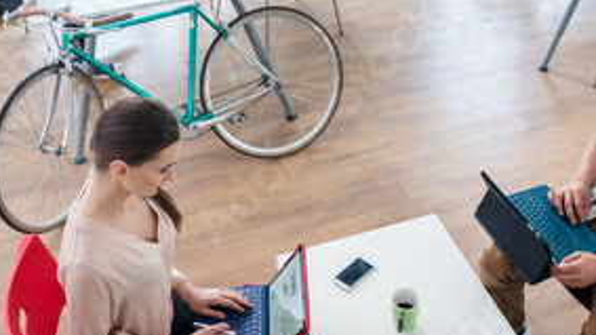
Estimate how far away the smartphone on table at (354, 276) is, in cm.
196.5
